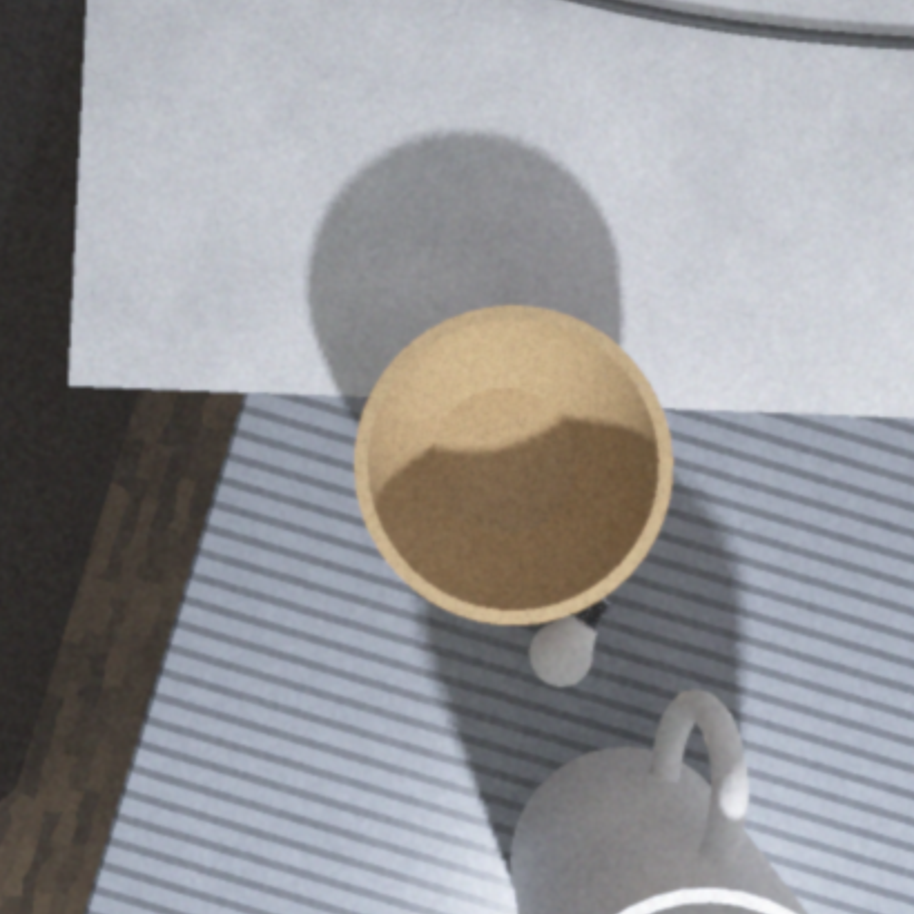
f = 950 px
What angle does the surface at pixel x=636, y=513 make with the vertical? 10°
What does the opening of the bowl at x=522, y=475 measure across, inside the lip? 9.3 cm
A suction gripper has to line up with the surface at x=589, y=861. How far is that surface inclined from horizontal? 90°
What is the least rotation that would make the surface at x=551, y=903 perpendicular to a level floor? 0°
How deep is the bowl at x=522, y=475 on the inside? 4.8 cm
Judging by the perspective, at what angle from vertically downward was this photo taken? 1°
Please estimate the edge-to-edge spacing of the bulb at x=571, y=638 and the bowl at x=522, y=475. 1.5 cm
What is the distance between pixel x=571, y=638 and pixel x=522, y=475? 6.1 cm
